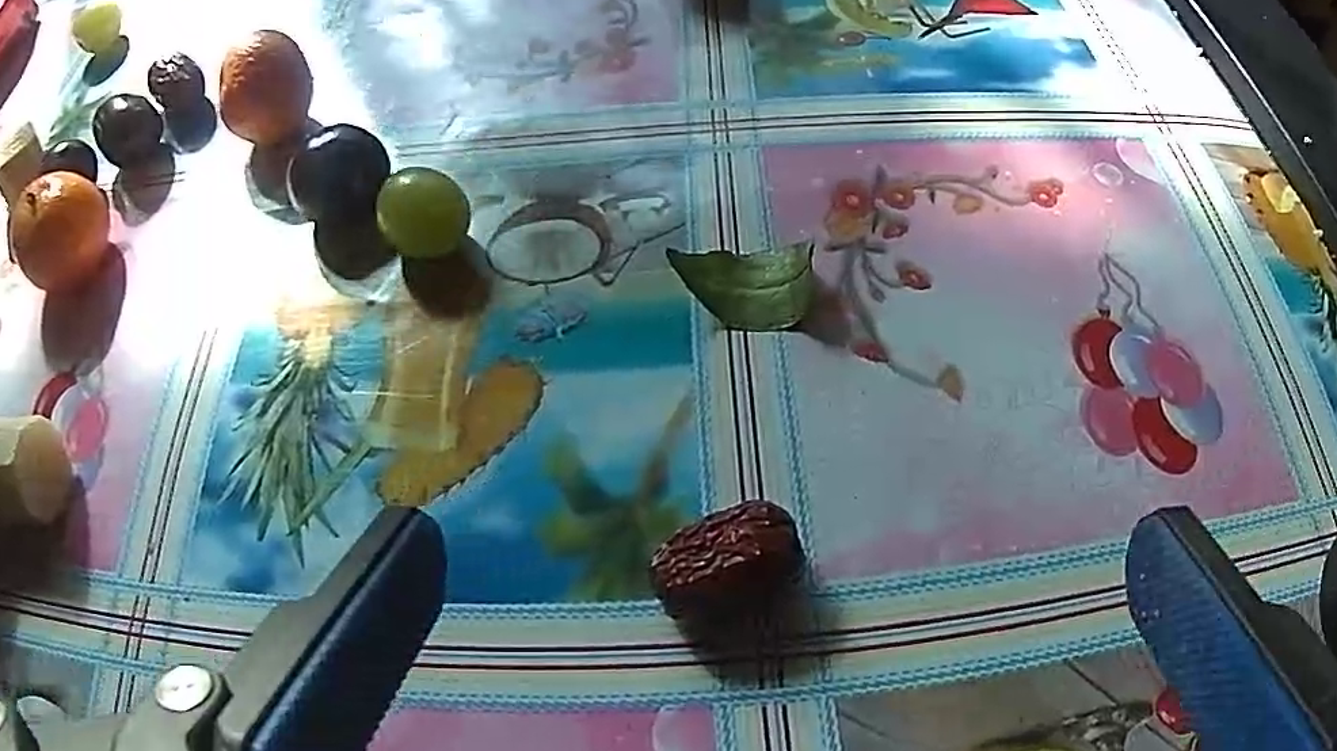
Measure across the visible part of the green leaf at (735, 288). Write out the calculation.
Real span ~ 3.0 cm
Opposite edges: (691, 291), (813, 285)
Span in the image = sqrt((813 - 691)**2 + (291 - 285)**2) = 122 px
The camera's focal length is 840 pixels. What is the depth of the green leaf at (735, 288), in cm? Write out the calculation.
Depth = focal length * real span / span in the image = 840 * 3.0 / 122 = 20.7 cm
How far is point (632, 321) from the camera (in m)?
0.197
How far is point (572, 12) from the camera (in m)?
0.277
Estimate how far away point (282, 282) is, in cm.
19.9
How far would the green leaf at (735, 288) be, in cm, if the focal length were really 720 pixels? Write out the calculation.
Depth = focal length * real span / span in the image = 720 * 3.0 / 122 = 17.7 cm
